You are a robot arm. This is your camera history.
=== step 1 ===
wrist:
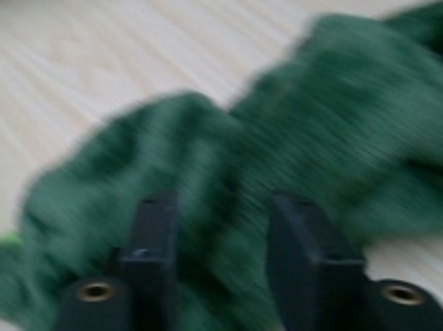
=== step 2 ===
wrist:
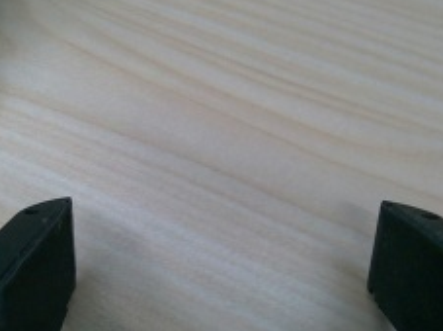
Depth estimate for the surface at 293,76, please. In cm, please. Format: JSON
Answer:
{"result_cm": 14.6}
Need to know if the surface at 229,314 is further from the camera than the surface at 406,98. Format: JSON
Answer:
{"result": false}
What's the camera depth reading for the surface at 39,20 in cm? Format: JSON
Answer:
{"result_cm": 15.0}
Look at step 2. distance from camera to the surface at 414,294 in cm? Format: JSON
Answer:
{"result_cm": 7.9}
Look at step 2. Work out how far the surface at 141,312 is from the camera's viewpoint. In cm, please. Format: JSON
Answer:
{"result_cm": 9.9}
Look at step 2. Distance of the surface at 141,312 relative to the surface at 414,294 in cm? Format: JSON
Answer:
{"result_cm": 5.9}
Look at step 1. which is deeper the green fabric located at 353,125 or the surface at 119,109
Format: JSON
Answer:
{"result": "surface at 119,109"}
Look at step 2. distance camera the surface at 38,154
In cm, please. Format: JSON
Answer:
{"result_cm": 12.0}
